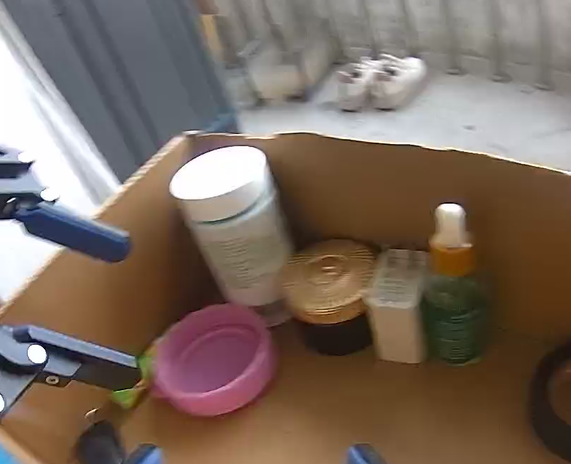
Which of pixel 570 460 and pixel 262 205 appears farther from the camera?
pixel 262 205

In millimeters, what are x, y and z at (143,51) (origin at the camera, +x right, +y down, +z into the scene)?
(-316, -427, 1149)

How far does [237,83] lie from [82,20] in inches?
30.29

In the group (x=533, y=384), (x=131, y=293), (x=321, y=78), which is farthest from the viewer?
(x=321, y=78)

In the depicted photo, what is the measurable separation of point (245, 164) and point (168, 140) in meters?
1.014

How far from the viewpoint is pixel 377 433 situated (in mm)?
260

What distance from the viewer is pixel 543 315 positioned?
26.9 centimetres

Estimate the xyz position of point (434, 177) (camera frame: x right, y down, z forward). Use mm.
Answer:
(77, -30, 269)

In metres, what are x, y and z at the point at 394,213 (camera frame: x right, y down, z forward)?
(0.061, -0.011, 0.295)

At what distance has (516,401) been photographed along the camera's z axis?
25.1 cm

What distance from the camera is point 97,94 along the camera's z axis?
1093 millimetres

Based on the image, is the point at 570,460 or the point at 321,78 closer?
the point at 570,460

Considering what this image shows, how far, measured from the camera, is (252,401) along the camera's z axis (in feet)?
0.971

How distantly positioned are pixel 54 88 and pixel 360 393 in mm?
976

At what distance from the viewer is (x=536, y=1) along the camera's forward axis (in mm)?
1297

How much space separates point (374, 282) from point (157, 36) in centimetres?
106.6

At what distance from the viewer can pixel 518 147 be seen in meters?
1.226

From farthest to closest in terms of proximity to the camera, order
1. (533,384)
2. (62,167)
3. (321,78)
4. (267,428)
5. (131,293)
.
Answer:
(321,78) → (62,167) → (131,293) → (267,428) → (533,384)

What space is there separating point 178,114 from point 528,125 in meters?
0.892

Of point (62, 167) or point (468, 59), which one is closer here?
point (62, 167)

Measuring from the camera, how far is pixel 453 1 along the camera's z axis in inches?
58.09

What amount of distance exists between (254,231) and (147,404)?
12.7 centimetres

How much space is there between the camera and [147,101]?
3.923 feet
